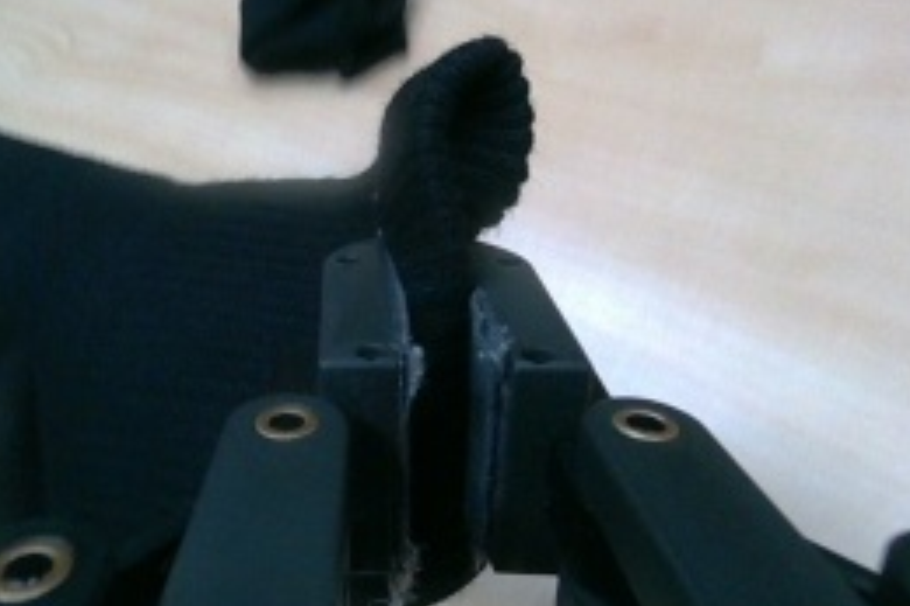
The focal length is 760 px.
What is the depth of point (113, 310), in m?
0.12
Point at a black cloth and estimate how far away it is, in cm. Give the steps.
Pixel: (323, 5)
Endpoints: (243, 1), (403, 7)
Size in pixels = √((403 - 243)² + (7 - 1)²) = 160 px
True size ≈ 7.5 cm
Depth = focal length · true size / size in pixels = 760 · 7.5 / 160 = 35.6 cm
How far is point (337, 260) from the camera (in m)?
0.10
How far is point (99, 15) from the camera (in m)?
0.44
